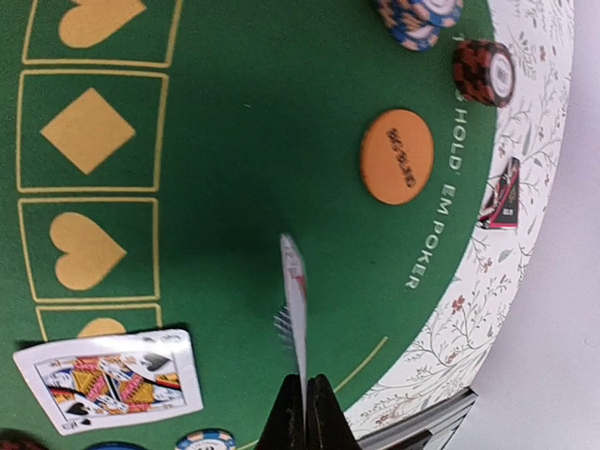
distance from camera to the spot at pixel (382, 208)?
About 6.4 inches
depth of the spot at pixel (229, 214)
About 4.9 inches
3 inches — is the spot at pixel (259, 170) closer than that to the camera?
No
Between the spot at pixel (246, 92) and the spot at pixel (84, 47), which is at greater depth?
The spot at pixel (246, 92)
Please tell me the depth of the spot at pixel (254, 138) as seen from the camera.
About 4.7 inches
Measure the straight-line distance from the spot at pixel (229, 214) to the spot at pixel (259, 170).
About 0.8 inches
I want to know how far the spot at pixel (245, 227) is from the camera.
About 5.1 inches
